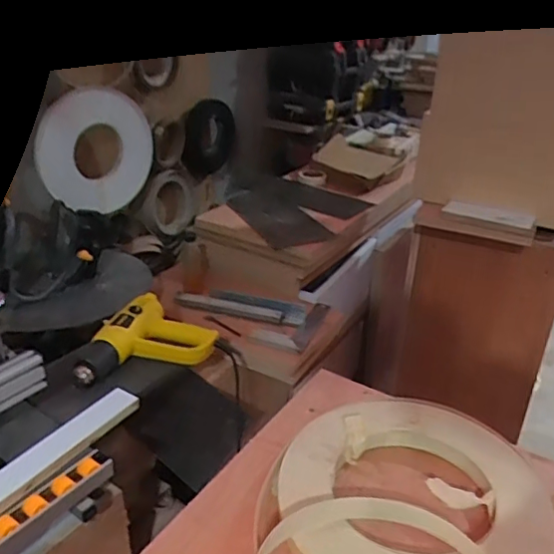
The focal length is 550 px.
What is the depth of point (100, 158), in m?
1.492
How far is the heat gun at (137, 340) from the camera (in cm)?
109.2
